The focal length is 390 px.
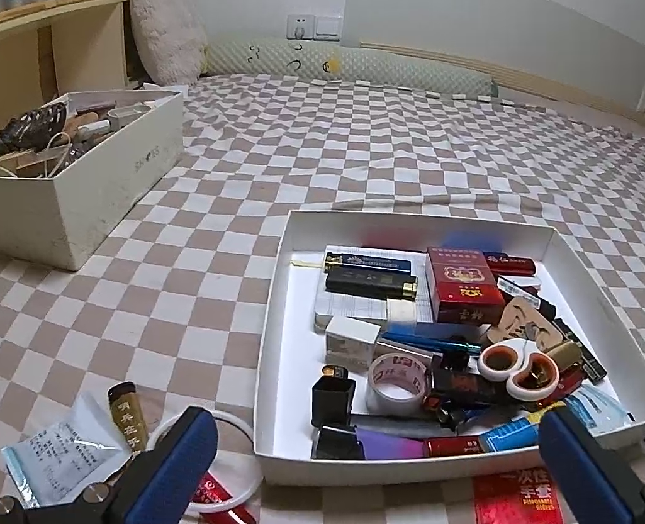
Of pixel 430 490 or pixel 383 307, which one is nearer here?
pixel 430 490

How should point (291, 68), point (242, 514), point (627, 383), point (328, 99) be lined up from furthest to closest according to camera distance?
1. point (291, 68)
2. point (328, 99)
3. point (627, 383)
4. point (242, 514)

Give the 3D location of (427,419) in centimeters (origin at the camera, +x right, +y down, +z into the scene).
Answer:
(7.1, 10.9, 24.5)

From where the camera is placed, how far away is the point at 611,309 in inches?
11.44

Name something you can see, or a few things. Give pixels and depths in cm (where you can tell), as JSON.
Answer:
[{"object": "white sachet", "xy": [61, 457], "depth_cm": 19.0}, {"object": "red box", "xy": [463, 283], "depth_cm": 30.6}, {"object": "red packet", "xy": [519, 509], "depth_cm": 19.0}, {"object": "red lighter", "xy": [229, 523], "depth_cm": 18.6}, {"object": "white ring", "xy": [233, 482]}, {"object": "tape roll", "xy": [396, 382], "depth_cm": 25.6}]

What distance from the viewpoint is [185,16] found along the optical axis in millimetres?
855

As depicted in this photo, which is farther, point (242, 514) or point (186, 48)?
point (186, 48)

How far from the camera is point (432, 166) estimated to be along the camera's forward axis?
0.597m

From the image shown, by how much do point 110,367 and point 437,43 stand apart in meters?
1.238

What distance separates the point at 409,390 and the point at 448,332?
0.072 m

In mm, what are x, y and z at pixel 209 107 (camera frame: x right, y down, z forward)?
(-257, -343, 788)

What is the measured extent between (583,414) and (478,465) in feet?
0.349

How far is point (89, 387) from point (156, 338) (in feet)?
0.246

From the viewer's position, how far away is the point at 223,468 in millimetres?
224

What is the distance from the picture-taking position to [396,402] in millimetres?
242

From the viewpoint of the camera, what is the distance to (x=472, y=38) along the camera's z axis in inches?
40.95

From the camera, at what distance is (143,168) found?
1.583 feet

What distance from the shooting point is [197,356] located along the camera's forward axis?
299 millimetres
